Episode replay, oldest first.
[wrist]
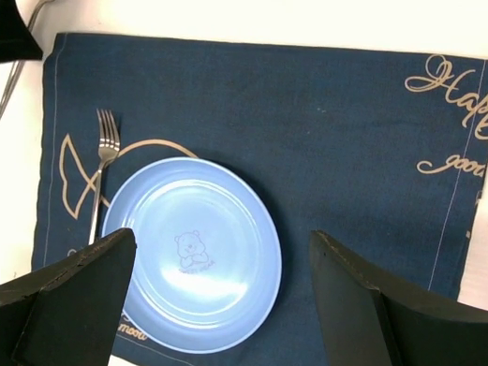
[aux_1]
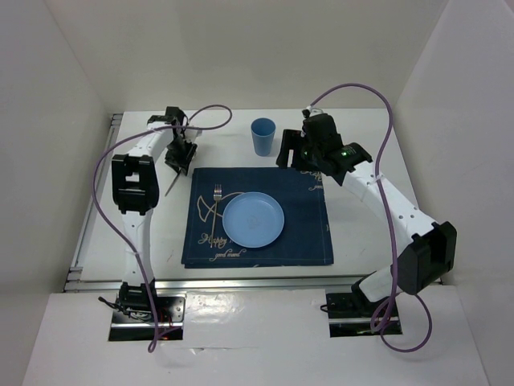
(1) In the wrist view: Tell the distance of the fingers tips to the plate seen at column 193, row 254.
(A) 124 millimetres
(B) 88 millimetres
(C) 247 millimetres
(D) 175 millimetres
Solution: C
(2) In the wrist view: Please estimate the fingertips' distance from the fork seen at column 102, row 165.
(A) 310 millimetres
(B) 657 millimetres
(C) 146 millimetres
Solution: A
